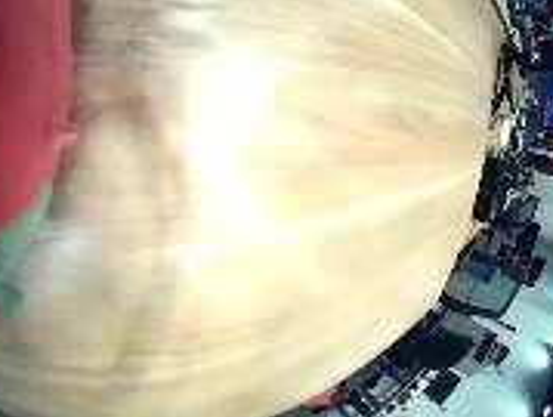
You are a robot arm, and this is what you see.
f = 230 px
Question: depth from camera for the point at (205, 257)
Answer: Approximately 12.1 cm.

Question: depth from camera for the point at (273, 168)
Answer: Approximately 11.9 cm.

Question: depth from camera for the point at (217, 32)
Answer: Approximately 7.8 cm.

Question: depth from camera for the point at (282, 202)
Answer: Approximately 13.0 cm.

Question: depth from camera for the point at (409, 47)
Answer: Approximately 13.6 cm.

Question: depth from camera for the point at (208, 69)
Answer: Approximately 8.3 cm.

